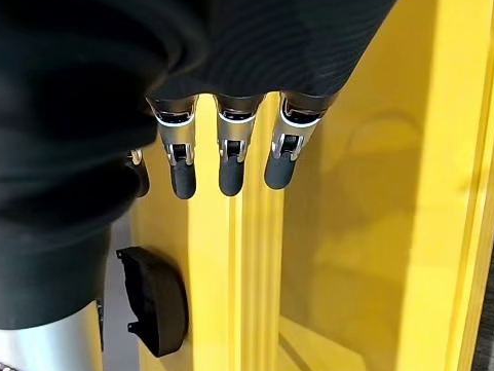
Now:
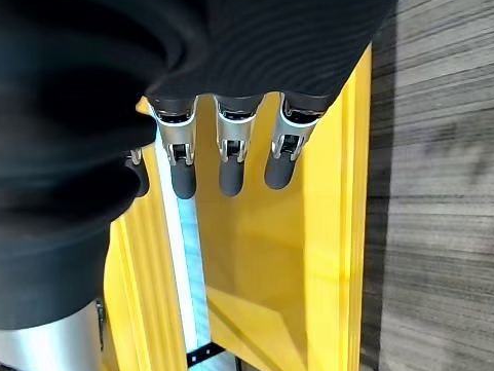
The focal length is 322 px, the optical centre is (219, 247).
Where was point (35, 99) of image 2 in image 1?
on the gripper
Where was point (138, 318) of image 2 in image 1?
[235, 342]
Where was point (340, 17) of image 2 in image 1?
on the gripper
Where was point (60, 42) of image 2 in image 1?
on the gripper
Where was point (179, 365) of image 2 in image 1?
out of view
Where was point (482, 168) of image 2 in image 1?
out of view
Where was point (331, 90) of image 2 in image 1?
on the gripper
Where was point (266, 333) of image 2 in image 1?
out of view
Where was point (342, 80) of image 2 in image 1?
on the gripper
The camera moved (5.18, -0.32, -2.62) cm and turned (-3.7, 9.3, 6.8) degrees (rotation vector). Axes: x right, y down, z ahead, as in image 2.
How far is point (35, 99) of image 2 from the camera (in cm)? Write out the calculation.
Same point in image 1: it moves with the camera, so can't triangulate
Depth by eye ≈ 4.3 cm
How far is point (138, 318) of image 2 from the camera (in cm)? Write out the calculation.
Same point in image 1: (235, 342)
Lens distortion: small
Without the rotation = (235, 342) rotated by (3.7, -9.3, -6.8) degrees = (193, 321)
Disparity in x = 193 - 138 = 55 px
Pixels from centre = 193 - 219 = -26 px
Depth = (focal length · move right - pixels from centre · move ahead) / disparity = (322 · 5.18 - (-26) · (-2.62)) / 55 = (1667.96 - 68.12) / 55 = 1599.84 / 55 = 29.1 cm
